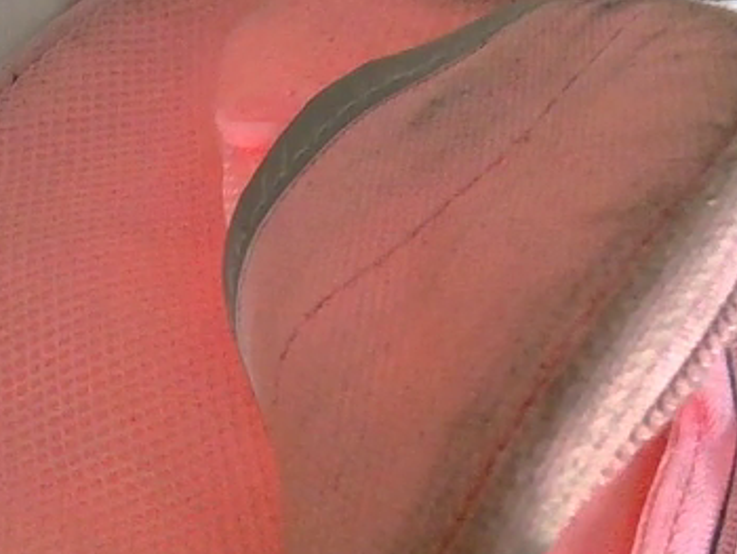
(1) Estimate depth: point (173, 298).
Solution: About 156 mm.
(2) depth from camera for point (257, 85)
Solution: It's about 173 mm away.
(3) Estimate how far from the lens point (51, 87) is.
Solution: Close to 165 mm.
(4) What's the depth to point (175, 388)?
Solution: Looks like 150 mm.
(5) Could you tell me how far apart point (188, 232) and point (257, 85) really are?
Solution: Somewhere around 35 mm.
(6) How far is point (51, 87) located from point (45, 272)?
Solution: Around 39 mm, point to point.
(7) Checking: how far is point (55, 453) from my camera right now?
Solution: Maybe 142 mm.
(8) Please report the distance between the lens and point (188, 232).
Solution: Roughly 162 mm from the viewpoint.
